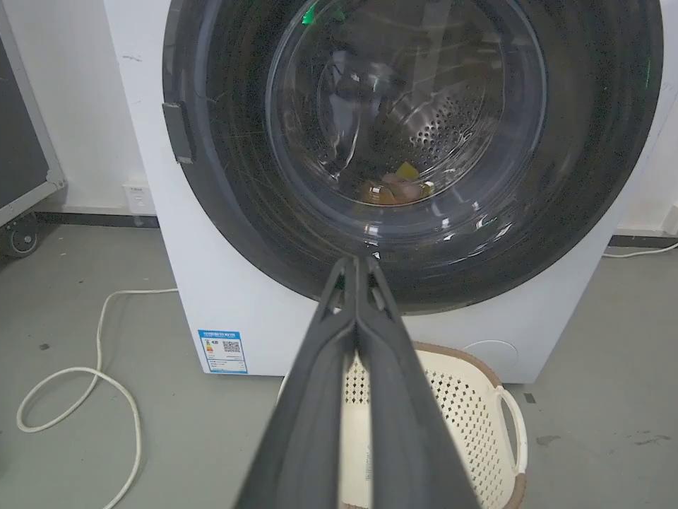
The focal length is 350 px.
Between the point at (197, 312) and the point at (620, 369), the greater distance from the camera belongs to the point at (620, 369).
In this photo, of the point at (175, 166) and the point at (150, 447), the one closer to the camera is the point at (175, 166).
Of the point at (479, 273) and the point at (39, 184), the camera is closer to the point at (479, 273).
